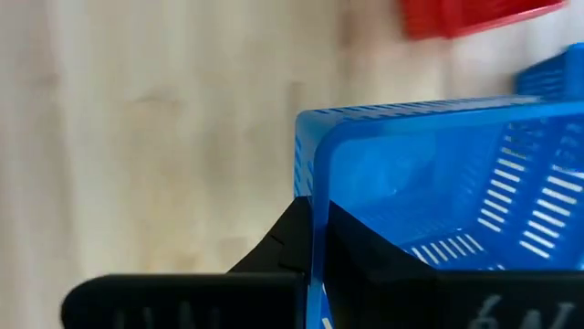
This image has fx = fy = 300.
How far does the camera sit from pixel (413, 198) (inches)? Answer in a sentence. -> Pixel (413, 198) appears at a camera distance of 6.5 inches.
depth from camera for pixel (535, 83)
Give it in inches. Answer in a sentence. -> The picture puts pixel (535, 83) at a depth of 11.7 inches.
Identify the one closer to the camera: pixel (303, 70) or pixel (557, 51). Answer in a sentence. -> Of pixel (557, 51) and pixel (303, 70), the one nearer the lens is pixel (303, 70).
